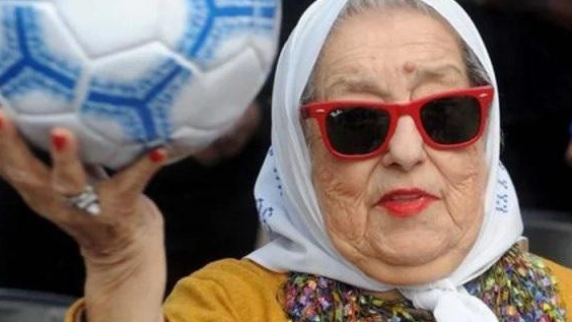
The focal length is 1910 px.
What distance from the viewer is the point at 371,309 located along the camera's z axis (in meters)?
2.67

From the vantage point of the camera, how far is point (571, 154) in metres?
4.45

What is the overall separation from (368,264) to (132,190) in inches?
23.8

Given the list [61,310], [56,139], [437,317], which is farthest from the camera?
[61,310]

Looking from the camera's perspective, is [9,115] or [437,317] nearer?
[9,115]

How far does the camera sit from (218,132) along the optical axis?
2254 mm

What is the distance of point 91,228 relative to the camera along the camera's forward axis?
85.4 inches

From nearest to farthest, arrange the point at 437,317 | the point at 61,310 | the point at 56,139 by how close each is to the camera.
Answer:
the point at 56,139 → the point at 437,317 → the point at 61,310

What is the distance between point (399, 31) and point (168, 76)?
2.18 ft

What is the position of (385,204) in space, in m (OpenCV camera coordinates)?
(0.14, 0.06, 2.66)

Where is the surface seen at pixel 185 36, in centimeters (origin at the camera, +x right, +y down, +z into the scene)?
(-11, -14, 211)

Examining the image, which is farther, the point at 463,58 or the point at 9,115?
the point at 463,58

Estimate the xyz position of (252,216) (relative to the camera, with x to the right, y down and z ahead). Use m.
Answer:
(-0.08, 0.13, 4.33)

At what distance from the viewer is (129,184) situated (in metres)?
2.16

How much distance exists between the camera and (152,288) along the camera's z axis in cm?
224

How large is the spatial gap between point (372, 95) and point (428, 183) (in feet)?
0.47

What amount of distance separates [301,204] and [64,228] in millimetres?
601

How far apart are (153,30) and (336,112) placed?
1.90 feet

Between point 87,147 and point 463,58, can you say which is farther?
point 463,58

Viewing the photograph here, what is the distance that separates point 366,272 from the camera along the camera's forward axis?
2.68 meters

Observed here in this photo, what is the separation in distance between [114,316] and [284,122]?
0.60 metres

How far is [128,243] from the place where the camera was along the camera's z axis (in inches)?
87.4

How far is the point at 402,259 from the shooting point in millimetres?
2656
